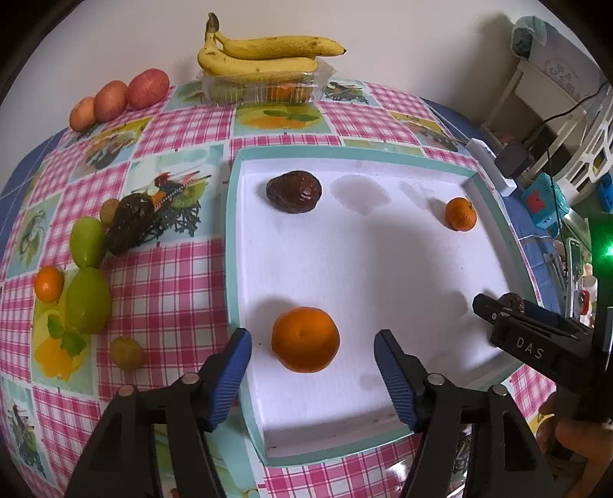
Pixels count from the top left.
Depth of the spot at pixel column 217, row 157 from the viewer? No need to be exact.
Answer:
Maybe 20 cm.
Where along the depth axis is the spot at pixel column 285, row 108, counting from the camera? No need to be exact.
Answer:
25 cm or so.
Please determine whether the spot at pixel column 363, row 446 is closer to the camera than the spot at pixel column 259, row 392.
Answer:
yes
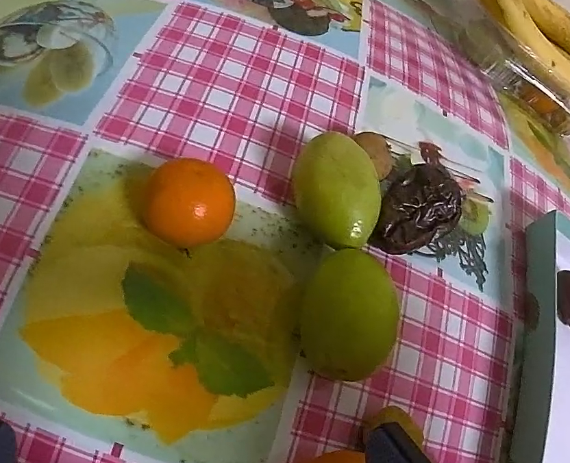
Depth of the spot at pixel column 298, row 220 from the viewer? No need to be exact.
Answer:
Maybe 18 cm.
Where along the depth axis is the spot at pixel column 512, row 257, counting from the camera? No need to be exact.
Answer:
23 cm or so.
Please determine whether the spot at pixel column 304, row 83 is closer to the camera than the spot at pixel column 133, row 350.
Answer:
no
